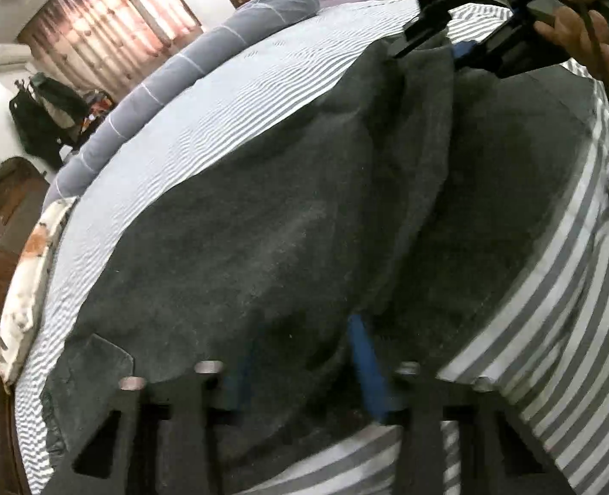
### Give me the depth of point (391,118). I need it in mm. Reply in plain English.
By my estimate, point (391,118) is 157 millimeters from the camera.

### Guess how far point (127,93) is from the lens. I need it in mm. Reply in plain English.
Looking through the camera, point (127,93) is about 2240 millimeters away.

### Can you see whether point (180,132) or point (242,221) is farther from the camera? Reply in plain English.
Of point (180,132) and point (242,221), the camera is farther from point (180,132).

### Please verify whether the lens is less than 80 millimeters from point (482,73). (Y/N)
N

